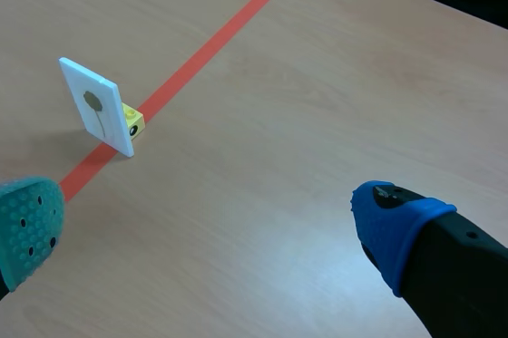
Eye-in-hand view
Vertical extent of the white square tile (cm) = 9
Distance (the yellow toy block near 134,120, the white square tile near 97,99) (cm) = 6
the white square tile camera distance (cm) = 29
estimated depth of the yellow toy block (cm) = 34
